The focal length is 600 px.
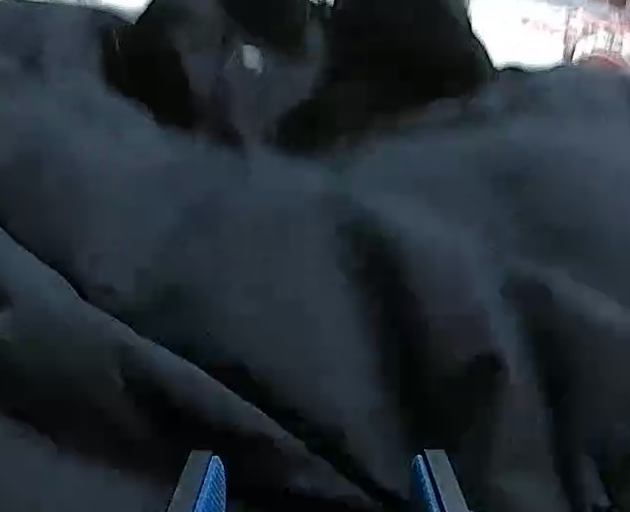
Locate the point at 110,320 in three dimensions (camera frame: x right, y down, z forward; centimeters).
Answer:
(-4.8, 1.4, 13.1)

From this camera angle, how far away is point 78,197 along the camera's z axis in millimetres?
168

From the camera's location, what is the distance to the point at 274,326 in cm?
13.7

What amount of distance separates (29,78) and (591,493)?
0.978 ft

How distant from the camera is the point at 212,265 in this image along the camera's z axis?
15.0 cm

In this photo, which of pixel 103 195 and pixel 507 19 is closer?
pixel 103 195

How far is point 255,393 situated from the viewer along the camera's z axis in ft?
0.419

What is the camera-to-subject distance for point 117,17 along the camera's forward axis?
36.3 centimetres

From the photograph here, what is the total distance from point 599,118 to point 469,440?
144 mm

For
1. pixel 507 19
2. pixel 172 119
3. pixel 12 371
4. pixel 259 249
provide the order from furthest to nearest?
pixel 507 19 > pixel 172 119 > pixel 259 249 > pixel 12 371

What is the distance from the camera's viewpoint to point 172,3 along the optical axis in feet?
1.054

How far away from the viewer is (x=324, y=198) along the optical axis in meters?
0.164

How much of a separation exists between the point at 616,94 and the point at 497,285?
0.131 metres

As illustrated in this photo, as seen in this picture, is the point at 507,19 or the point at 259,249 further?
the point at 507,19

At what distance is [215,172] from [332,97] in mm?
113

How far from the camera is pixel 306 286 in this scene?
14.5cm

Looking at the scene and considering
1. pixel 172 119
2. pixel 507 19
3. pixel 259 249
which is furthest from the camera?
pixel 507 19

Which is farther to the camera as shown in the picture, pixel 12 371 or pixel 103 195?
pixel 103 195

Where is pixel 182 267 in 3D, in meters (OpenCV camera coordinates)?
(-0.034, 0.003, 0.150)

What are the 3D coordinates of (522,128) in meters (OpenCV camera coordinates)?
(0.073, -0.047, 0.199)

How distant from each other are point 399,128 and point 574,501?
0.547 feet

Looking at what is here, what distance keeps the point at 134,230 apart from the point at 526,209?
112 millimetres

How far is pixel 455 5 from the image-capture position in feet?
0.842
